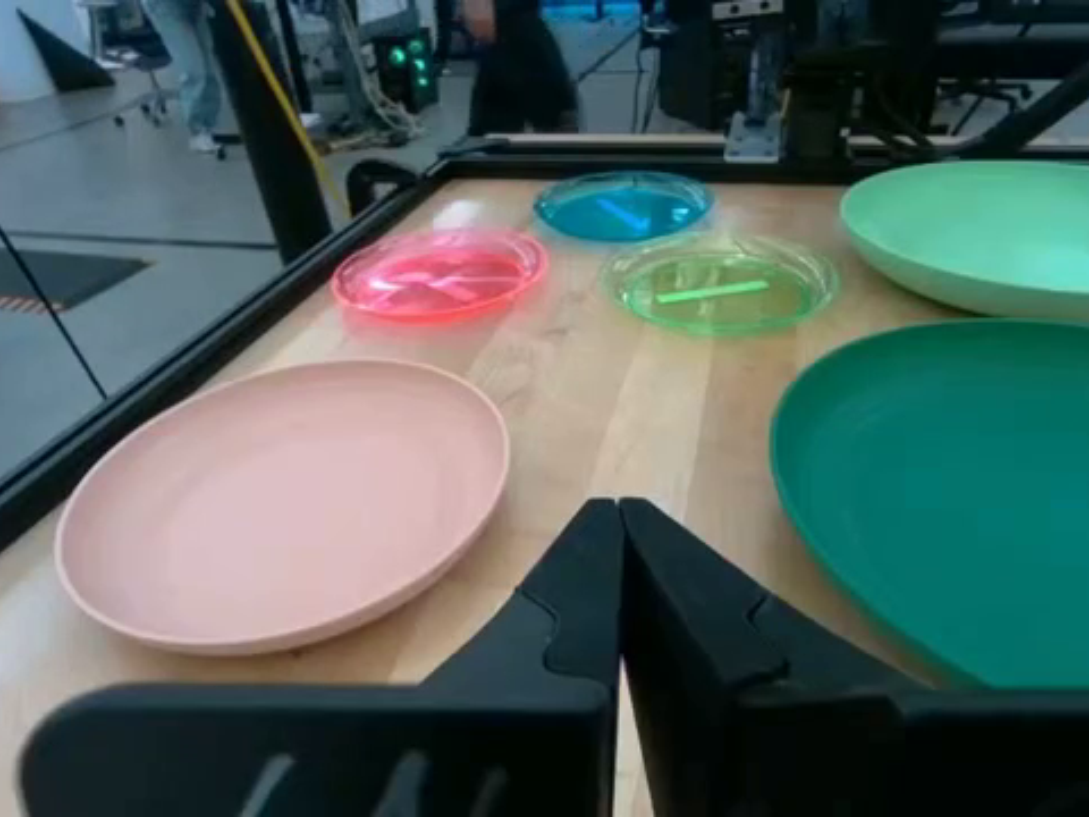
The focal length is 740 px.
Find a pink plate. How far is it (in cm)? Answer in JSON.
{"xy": [282, 509], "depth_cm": 36.2}
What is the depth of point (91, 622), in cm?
30.8
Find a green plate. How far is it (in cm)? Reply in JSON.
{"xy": [1019, 457], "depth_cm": 34.5}
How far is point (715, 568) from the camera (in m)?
0.081
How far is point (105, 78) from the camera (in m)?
5.633
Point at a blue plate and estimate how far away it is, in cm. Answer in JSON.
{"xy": [629, 205], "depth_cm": 68.4}
